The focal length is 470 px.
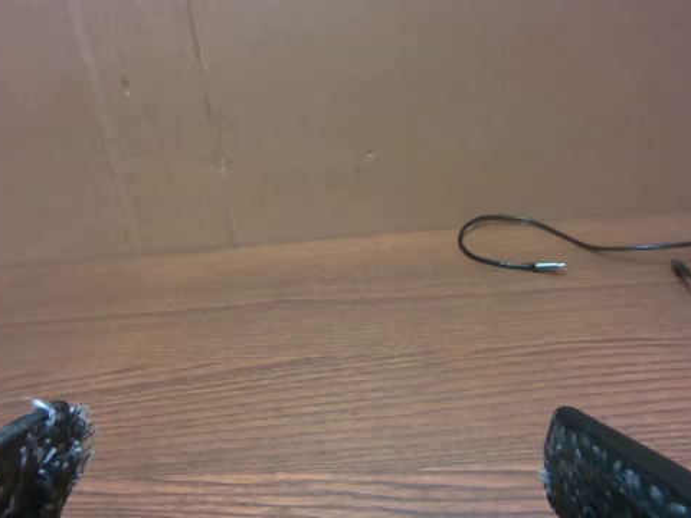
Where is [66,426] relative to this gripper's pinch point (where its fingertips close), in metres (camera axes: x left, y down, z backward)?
(0.045, -0.004, 0.014)

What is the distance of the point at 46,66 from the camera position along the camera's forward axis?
546 mm

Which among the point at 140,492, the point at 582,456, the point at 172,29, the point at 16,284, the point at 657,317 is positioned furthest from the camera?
the point at 16,284

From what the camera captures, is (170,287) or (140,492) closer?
(140,492)

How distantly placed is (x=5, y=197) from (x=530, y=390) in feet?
2.264

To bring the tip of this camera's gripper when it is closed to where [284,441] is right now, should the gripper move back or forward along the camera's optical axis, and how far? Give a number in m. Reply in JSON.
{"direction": "forward", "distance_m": 0.233}

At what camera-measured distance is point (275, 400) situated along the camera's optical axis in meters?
0.364

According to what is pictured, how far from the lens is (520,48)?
1.756 feet

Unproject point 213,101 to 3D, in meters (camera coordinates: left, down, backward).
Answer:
(0.162, -0.194, -0.564)

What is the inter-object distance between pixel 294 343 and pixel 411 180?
0.917 ft

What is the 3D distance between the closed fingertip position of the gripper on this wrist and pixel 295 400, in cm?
28.0

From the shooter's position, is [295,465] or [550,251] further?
[550,251]

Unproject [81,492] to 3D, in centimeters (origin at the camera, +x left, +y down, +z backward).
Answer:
(17.5, 15.5, -29.9)

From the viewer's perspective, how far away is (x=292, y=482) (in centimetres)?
29.5

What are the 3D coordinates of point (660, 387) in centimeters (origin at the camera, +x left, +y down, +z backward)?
(-22.5, 9.2, -34.4)

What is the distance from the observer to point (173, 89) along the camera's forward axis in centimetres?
55.7

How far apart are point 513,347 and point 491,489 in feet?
0.472

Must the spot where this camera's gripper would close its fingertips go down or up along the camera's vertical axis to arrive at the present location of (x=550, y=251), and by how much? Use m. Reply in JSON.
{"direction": "up", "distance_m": 0.043}

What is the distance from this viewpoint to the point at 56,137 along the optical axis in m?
0.583

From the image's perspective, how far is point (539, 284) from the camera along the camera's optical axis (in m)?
0.485

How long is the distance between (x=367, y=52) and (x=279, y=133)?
0.141 m

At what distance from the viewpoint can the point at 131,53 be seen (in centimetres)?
54.0

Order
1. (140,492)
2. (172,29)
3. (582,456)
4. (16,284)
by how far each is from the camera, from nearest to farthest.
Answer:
(582,456) < (140,492) < (172,29) < (16,284)

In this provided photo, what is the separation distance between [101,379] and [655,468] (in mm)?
435

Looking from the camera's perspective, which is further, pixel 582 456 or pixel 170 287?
pixel 170 287

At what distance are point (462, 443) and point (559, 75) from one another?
1.450ft

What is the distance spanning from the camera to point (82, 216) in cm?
63.0
